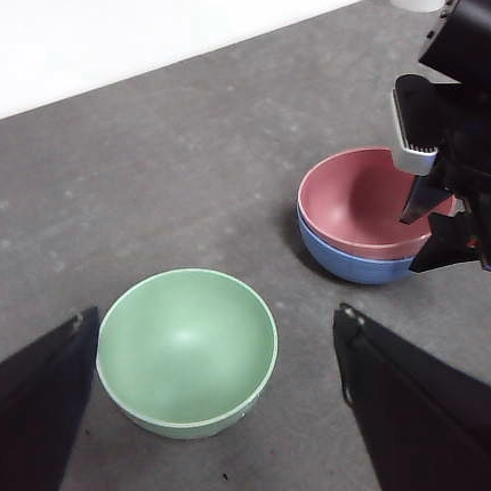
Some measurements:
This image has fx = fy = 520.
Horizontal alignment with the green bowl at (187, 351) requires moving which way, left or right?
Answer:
Left.
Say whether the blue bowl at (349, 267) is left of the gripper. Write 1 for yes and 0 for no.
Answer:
0
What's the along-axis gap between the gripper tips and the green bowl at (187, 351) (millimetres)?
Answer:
295mm.
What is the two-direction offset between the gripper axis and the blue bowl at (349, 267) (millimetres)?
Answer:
Right 132mm; down 157mm.
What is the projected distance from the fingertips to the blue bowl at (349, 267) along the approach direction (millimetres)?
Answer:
355mm.
